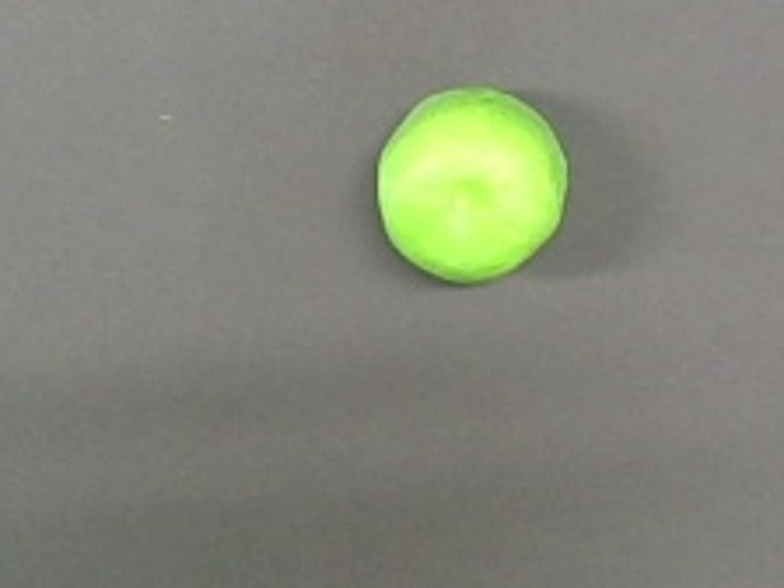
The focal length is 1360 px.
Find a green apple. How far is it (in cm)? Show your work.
Position in the image: (474, 190)
Edge pixels: (472, 89), (472, 285)
Span in the image = 285 - 89 = 196 px
True span ≈ 7.7 cm
Distance from the camera = focal length · true span / span in the image = 1360 · 7.7 / 196 = 53.4 cm
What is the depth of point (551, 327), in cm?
60.2
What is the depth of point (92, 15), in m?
0.58
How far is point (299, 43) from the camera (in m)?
0.58
